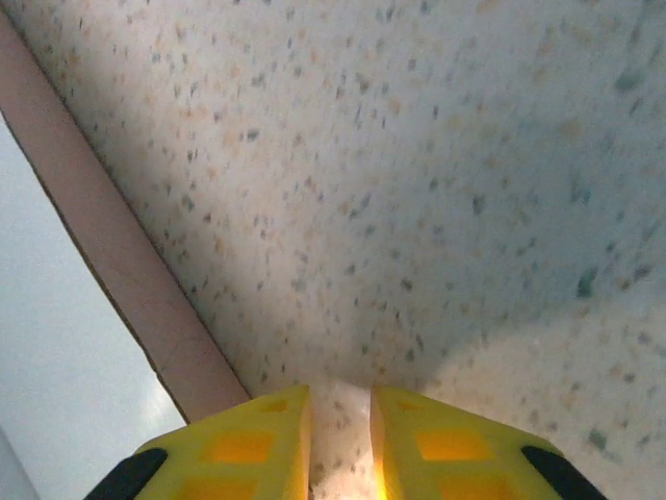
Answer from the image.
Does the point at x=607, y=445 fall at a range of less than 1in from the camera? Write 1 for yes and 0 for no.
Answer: 0
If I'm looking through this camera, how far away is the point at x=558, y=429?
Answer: Maybe 8.4cm.
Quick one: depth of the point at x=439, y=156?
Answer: It's roughly 8.4cm from the lens.
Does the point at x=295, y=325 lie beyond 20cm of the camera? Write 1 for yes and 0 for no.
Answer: 0
